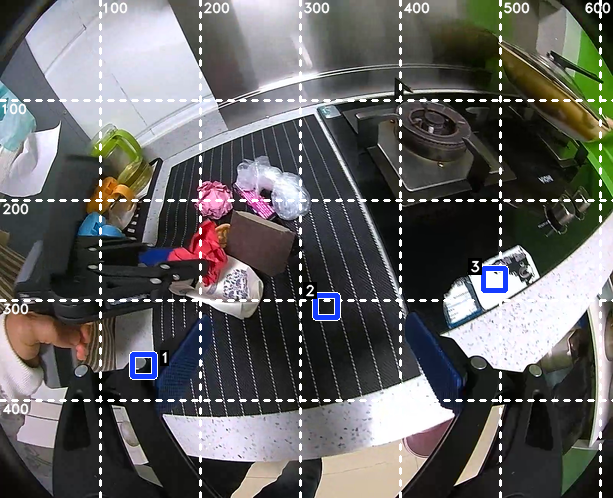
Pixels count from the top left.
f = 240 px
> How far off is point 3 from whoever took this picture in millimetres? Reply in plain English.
Along the camera's viewing axis, point 3 is 197 millimetres out.
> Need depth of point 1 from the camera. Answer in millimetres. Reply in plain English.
The camera is separated from point 1 by 62 millimetres.
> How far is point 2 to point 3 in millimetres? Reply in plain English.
The Euclidean distance from point 2 to point 3 measures 192 millimetres.
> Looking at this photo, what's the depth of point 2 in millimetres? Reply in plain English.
The camera sees point 2 at a depth of 232 millimetres.
